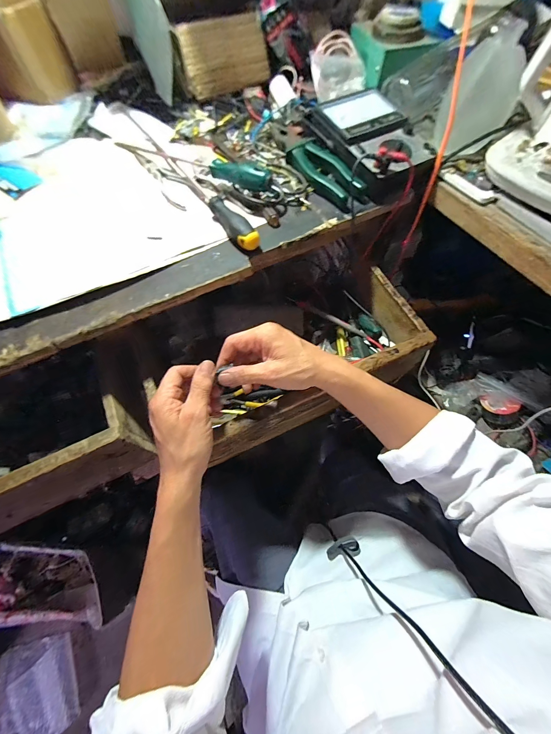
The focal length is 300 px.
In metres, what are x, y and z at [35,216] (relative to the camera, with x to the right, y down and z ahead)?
(-0.343, -0.216, 0.425)

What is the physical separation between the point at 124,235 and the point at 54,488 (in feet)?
1.178

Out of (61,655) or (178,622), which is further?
(61,655)

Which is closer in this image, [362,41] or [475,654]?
[475,654]

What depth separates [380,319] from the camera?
0.497m

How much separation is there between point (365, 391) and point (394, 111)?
16.79 inches

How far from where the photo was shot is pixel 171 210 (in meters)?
0.420

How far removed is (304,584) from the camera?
452 mm

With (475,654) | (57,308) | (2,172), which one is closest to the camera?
(475,654)

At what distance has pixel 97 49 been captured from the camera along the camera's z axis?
0.493 meters

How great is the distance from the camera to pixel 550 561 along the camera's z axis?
0.233m

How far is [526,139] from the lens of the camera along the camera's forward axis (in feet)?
1.286

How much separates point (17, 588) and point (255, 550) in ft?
2.313

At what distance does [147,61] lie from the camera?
501mm

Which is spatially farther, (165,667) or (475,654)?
(165,667)

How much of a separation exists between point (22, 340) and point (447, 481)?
1.636ft

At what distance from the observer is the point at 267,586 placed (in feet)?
1.503

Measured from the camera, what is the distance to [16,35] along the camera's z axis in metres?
0.442

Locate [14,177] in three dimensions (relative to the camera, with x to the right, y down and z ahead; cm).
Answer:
(-40.0, -29.0, 45.4)

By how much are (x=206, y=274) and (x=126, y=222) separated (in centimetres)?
15.3

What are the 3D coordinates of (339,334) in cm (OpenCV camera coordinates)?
(11.2, -5.8, 51.9)

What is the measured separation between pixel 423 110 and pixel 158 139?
432 mm

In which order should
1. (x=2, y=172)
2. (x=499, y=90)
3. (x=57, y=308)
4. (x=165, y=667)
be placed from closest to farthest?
(x=165, y=667) < (x=57, y=308) < (x=499, y=90) < (x=2, y=172)
